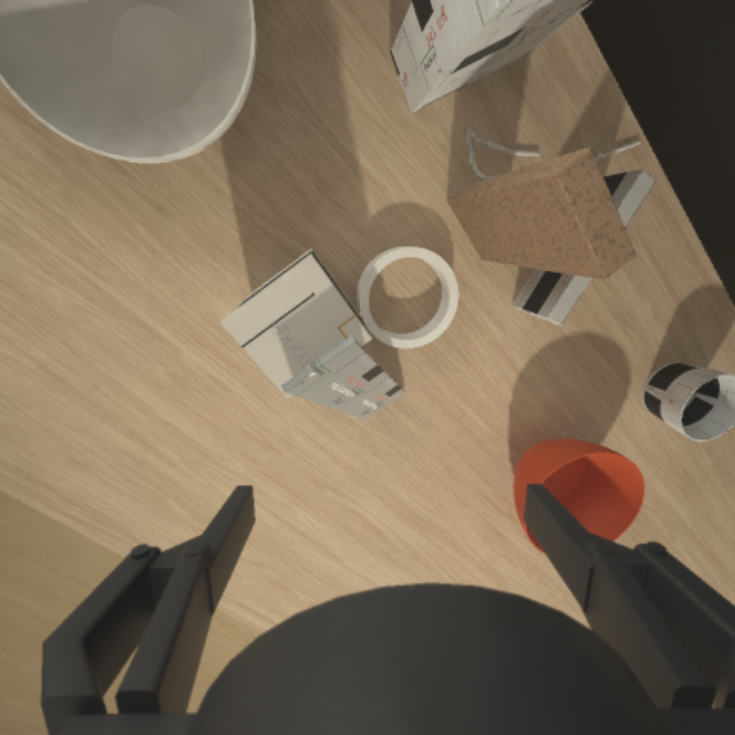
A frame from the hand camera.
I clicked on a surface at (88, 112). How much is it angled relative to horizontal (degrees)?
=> 52 deg
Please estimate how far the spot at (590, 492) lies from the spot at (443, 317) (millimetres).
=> 294 mm
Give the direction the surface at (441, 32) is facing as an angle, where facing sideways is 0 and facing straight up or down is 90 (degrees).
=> 0 deg
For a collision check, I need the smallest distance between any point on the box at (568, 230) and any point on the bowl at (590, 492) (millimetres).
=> 203 mm
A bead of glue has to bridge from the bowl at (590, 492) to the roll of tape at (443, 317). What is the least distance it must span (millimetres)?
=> 173 mm
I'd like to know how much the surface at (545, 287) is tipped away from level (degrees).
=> 90 deg
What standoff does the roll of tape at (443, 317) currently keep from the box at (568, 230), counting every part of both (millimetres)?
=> 34 mm
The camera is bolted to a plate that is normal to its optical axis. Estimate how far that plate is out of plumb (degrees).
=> 69 deg
